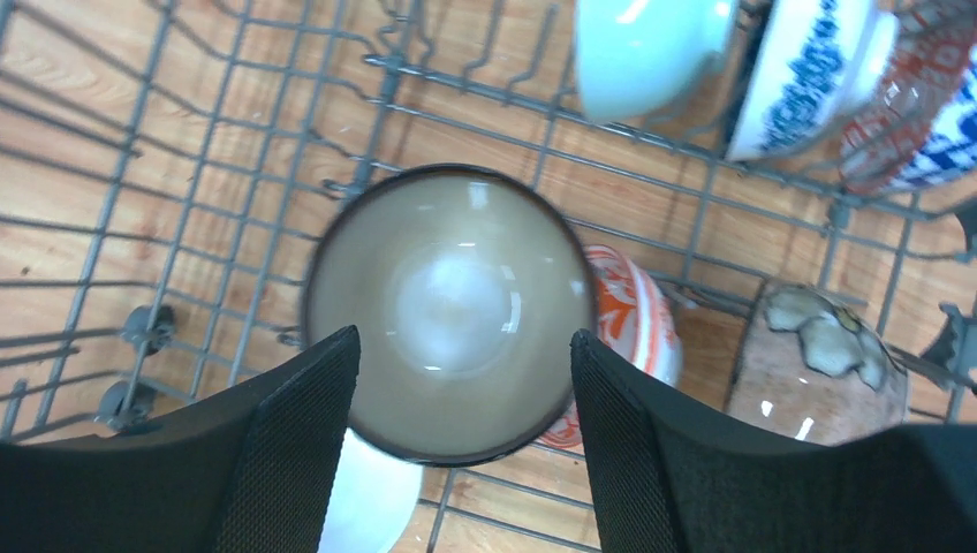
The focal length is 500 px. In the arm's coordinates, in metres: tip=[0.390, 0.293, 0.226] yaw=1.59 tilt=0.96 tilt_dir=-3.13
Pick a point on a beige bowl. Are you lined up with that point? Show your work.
Beige bowl: at (449, 267)
Where the gripper would land, going straight down: (469, 334)
Offset right in the picture ≈ -0.007 m
Offset up in the picture ≈ 0.026 m
Picture right, in the arm's axes = (cos(yaw), sin(yaw)) = (cos(1.59), sin(1.59)) = (-0.019, 1.000)
Picture up, in the arm's axes = (-sin(yaw), cos(yaw)) = (-1.000, -0.019)
Move = offset right · picture right + offset up · picture up = -0.007 · (-0.019, 1.000) + 0.026 · (-1.000, -0.019) = (-0.026, -0.007) m
Target = tip + move = (0.390, 0.293) + (-0.026, -0.007) = (0.364, 0.286) m
Length of the move = √((-0.026)² + (-0.007)²) = 0.027 m
Lined up (within 0.02 m)? 0.027 ≥ 0.02, so no
